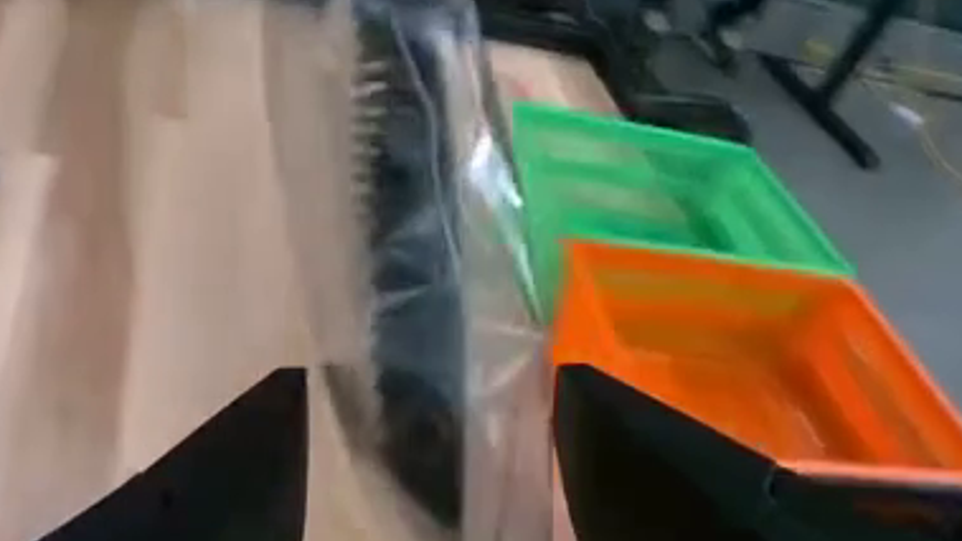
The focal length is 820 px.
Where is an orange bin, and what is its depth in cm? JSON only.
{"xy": [760, 346], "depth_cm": 39.8}
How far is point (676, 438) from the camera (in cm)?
8.1
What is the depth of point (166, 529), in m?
0.063
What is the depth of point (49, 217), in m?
0.358
